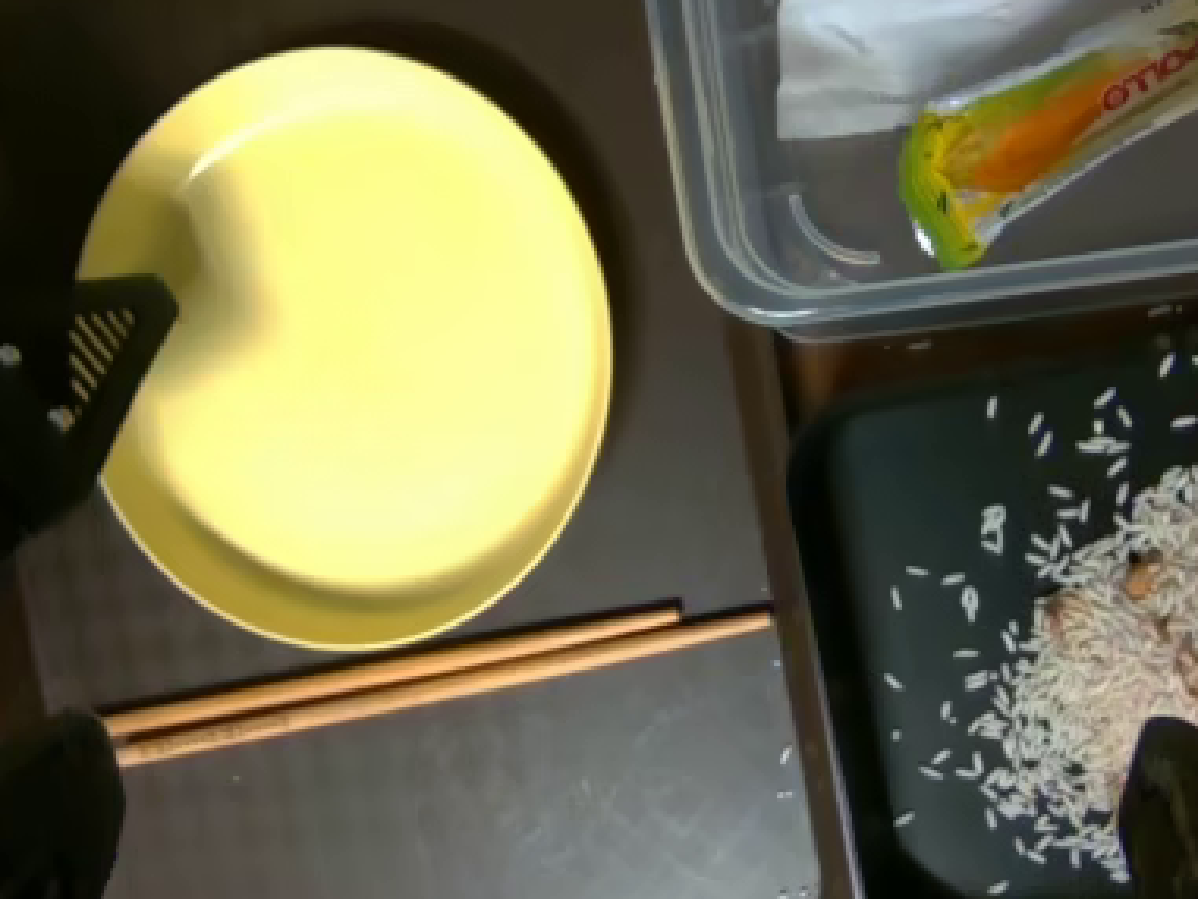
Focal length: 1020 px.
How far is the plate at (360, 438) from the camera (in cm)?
32.3
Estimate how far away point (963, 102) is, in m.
0.258
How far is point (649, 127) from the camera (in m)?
0.301
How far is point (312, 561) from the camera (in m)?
0.339
